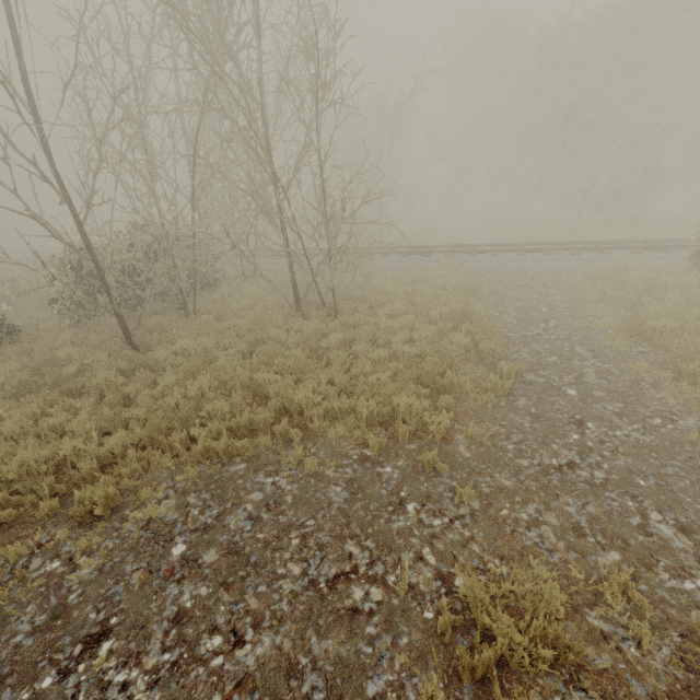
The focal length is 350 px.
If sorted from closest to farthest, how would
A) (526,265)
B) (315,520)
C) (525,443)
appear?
(315,520), (525,443), (526,265)

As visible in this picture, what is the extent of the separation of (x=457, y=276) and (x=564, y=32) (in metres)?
17.5

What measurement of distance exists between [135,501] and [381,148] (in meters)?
24.1

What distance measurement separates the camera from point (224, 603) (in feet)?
12.3

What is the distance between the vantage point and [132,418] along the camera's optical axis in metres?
7.00

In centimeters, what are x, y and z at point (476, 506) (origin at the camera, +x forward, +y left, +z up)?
(459, -166, -206)

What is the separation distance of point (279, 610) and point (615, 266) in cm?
1561

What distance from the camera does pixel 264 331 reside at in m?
9.47

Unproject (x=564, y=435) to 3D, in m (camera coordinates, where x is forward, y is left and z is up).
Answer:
(5.68, -3.49, -1.39)

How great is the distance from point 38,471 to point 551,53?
2971cm

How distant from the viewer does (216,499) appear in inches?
199

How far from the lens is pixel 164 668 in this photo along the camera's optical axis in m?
3.26

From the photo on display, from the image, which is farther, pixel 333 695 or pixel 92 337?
pixel 92 337

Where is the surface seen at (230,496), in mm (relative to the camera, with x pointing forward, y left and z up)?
(5094, 1743, -2125)

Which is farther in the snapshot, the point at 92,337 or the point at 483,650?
the point at 92,337

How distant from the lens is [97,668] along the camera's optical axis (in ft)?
10.8

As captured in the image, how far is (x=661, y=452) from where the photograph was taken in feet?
17.0

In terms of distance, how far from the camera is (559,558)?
390 cm

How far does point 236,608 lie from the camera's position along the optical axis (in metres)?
3.69

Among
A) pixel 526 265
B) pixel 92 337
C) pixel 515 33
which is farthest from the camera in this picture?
pixel 515 33

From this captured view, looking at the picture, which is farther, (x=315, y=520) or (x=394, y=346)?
(x=394, y=346)

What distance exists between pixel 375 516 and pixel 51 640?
3.60m
